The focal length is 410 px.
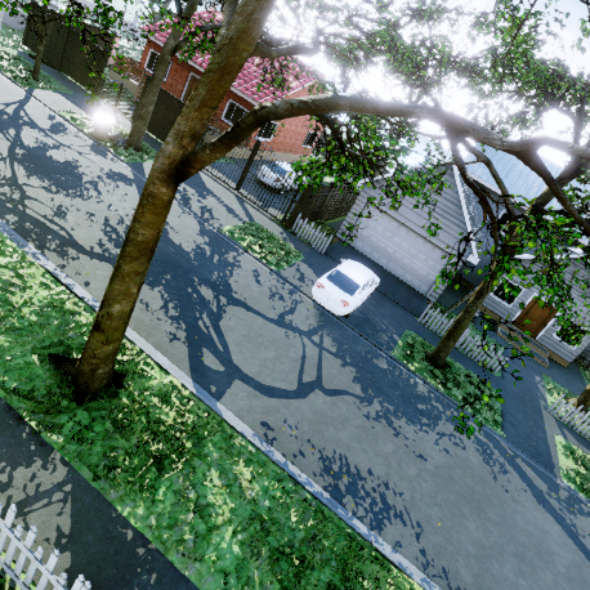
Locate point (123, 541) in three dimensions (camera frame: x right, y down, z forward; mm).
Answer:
(-2475, 3580, 6703)

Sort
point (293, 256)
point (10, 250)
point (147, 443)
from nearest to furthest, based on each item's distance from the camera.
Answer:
point (147, 443) < point (10, 250) < point (293, 256)

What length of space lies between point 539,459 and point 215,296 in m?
12.2

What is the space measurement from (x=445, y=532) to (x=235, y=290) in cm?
883

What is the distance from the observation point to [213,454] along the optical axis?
8620mm

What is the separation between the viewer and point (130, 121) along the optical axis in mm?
22594

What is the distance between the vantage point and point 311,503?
8640 mm

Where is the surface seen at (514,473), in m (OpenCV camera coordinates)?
(6.80, 5.46, 12.61)

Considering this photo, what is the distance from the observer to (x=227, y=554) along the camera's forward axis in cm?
720

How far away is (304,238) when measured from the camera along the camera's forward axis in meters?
19.9

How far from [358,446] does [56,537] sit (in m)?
6.46

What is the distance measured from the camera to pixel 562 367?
72.8 ft

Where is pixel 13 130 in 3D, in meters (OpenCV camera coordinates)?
(-10.29, -6.13, 15.86)

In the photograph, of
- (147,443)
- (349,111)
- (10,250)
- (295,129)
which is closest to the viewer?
(349,111)

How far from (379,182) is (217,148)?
14.8m

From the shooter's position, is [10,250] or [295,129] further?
[295,129]

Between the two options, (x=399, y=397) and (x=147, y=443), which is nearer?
(x=147, y=443)

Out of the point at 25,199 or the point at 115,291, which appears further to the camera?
the point at 25,199

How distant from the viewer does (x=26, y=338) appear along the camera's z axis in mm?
8852

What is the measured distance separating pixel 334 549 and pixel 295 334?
6357mm

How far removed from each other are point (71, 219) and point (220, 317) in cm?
544

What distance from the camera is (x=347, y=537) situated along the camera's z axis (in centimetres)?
842

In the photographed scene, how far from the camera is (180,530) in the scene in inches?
283
